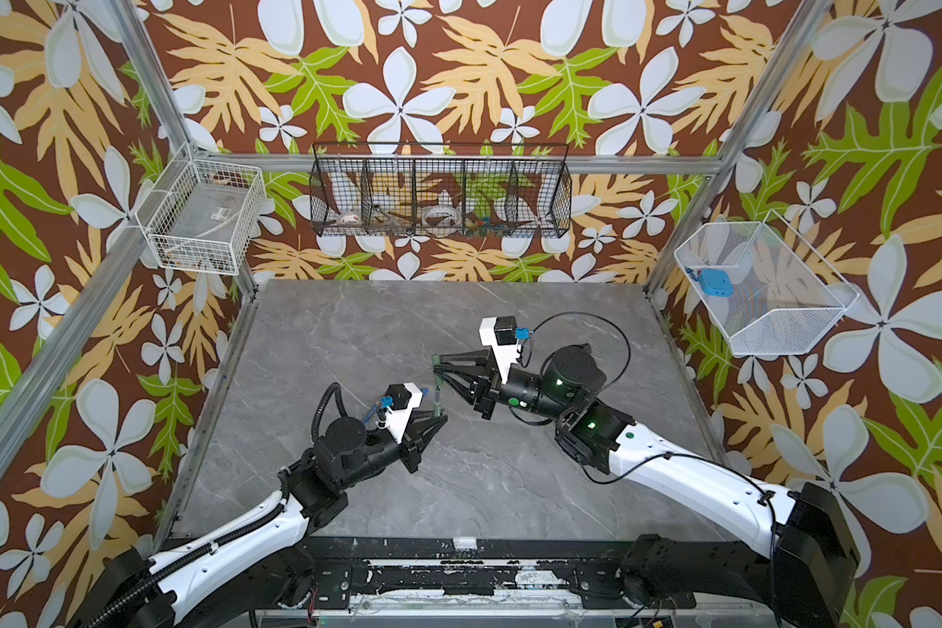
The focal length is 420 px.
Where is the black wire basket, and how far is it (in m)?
(367, 190), 0.991 m
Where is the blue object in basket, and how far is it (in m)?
(714, 280), 0.873 m
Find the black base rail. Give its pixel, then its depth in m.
(355, 573), 0.770 m
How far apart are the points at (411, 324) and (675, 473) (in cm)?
76.0
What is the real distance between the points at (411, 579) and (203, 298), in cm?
79.3
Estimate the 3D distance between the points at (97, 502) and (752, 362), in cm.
124.6
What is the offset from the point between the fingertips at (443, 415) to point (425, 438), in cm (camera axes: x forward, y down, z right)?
-1.9, 3.5, -3.2
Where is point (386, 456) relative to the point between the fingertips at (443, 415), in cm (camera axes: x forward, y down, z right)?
-7.9, 4.7, -9.2
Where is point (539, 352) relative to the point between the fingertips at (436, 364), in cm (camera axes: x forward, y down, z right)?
-7.4, -2.2, 13.9
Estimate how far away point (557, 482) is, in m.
0.876
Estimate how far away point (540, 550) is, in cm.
81.2
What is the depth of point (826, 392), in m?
0.703
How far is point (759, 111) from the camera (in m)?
0.846
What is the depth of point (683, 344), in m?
1.130
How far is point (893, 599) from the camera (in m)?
0.598
